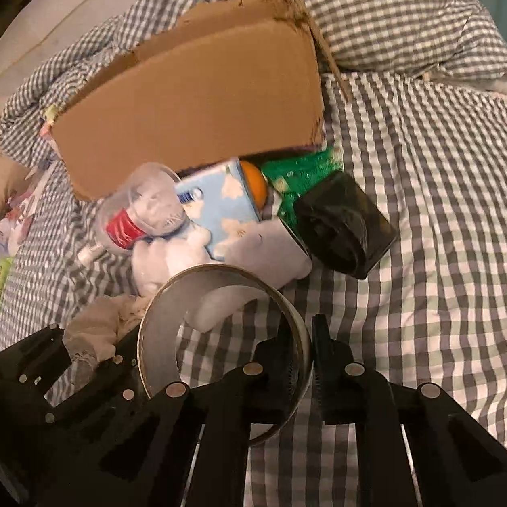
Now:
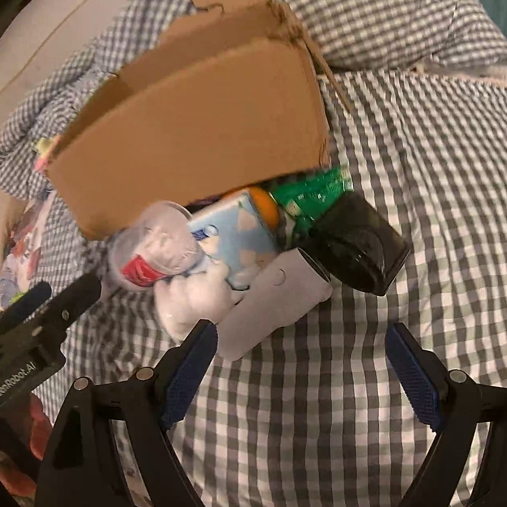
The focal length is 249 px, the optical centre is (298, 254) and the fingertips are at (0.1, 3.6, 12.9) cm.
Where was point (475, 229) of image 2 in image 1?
[466, 226]
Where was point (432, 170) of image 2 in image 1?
[426, 167]
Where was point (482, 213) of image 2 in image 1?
[475, 212]
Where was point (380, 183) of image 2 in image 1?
[372, 173]
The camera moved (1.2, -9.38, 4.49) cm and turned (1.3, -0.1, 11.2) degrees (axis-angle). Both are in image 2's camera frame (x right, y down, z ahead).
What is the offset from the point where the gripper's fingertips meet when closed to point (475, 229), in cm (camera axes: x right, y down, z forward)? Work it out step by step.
In image 1: (466, 226)
Lens distortion: too large to triangulate
Depth by eye ≈ 19.1 cm
Right of the camera ≈ 16.8 cm
Down from the camera ≈ -2.4 cm
From the fingertips = (right, down, depth) − fingertips = (16.8, -2.4, 19.1) − (0.1, 3.6, 12.9) = (16.7, -6.0, 6.2) cm
Between the fingers? no
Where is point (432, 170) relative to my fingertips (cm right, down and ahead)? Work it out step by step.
In image 1: (426, 167)
Lens distortion: too large to triangulate
Depth by eye ≈ 22.9 cm
Right of the camera ≈ 14.5 cm
Down from the camera ≈ -9.1 cm
From the fingertips = (right, down, depth) − fingertips = (14.5, -9.1, 22.9) − (0.1, 3.6, 12.9) = (14.4, -12.7, 10.0) cm
Between the fingers? no
